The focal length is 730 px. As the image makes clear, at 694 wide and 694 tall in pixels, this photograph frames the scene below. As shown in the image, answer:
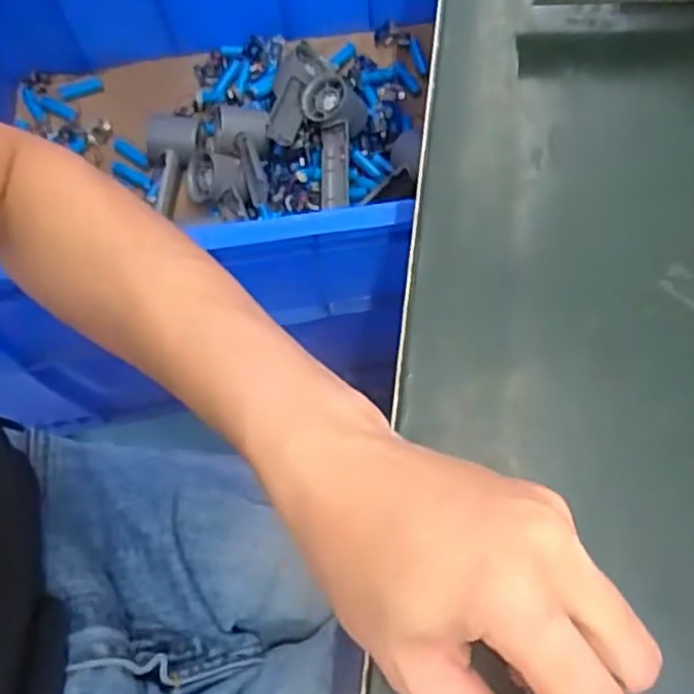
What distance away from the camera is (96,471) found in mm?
467

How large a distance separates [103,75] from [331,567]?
2.647 feet

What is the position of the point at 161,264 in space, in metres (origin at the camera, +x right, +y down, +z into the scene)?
(-0.078, -0.036, 0.321)

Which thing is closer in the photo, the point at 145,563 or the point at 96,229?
the point at 96,229

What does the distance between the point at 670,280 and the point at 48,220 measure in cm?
28.1

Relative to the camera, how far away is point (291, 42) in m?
0.870

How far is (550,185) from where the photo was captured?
0.361 m

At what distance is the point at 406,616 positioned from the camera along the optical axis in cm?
21.8

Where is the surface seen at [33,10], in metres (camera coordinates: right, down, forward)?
(-0.331, -0.360, 0.803)

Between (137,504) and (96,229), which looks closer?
(96,229)

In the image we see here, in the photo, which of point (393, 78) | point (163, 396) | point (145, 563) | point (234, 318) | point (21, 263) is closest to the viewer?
point (234, 318)

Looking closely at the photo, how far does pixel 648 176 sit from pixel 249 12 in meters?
0.627

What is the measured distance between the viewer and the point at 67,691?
1.302ft

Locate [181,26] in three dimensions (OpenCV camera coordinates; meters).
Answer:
(-0.188, -0.369, 0.847)

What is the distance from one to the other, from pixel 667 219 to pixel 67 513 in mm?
381

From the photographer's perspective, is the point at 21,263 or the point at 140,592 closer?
the point at 21,263

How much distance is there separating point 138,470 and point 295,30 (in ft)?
1.957

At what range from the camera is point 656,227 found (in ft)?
1.123

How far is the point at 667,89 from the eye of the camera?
37.2cm

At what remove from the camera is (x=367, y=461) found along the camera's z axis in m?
0.247

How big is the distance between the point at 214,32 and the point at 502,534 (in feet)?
2.606

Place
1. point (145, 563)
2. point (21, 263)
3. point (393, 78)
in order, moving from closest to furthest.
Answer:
point (21, 263) → point (145, 563) → point (393, 78)

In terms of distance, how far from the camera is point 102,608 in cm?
42.2
